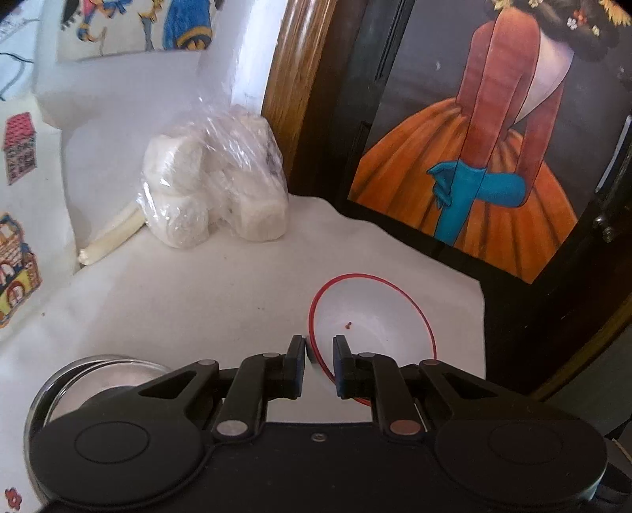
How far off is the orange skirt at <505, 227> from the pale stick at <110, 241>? Approx. 81.5cm.
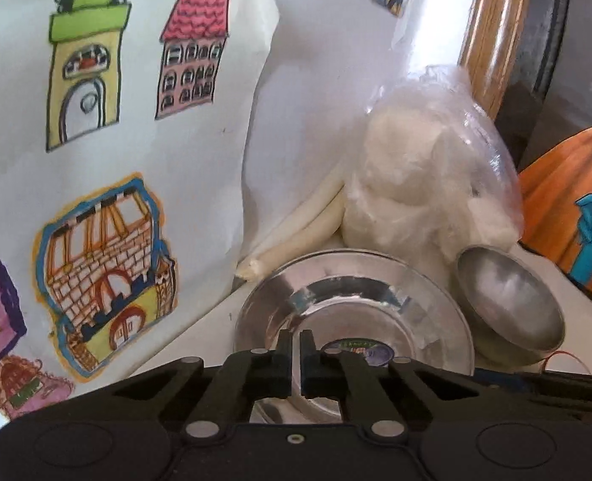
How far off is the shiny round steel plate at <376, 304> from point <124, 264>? Approx. 16.5cm.
